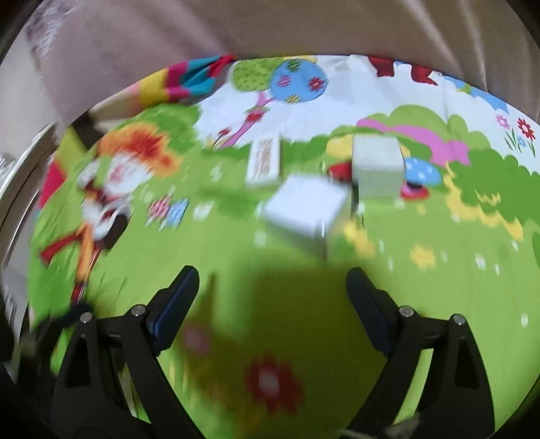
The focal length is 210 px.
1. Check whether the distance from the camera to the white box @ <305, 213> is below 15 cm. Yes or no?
Yes
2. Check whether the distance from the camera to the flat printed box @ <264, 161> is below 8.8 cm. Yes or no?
No
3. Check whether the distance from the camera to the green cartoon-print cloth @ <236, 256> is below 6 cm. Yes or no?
No
